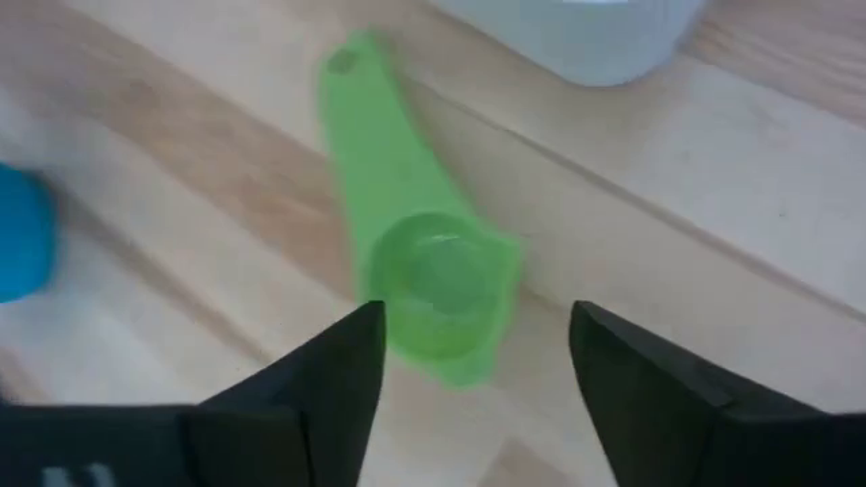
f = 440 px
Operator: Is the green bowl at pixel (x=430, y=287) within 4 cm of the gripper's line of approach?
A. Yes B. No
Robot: A
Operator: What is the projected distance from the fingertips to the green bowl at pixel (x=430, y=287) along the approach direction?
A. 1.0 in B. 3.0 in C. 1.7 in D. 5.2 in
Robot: C
